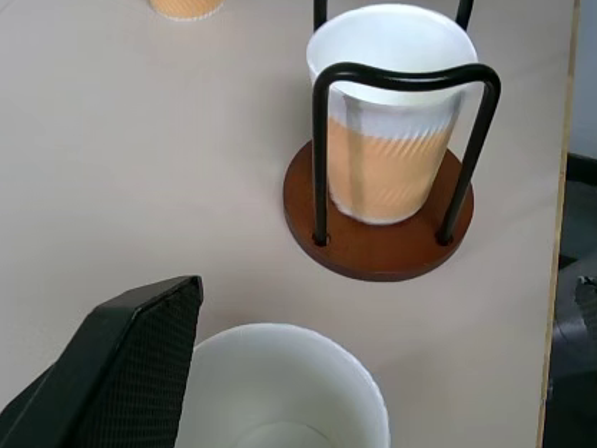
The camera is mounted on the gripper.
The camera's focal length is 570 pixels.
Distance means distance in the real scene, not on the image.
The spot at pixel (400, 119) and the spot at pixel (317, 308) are 107 millimeters apart.
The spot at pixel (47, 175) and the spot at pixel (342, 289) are 185 millimeters apart.
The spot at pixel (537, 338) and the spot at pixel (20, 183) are 295 millimeters apart.
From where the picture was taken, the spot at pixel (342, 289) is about 288 millimeters away.
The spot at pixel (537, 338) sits 268 millimeters from the camera.
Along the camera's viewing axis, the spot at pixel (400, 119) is 225 millimeters out.
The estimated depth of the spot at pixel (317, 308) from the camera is 283 millimeters.
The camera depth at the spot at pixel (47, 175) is 335 millimeters.
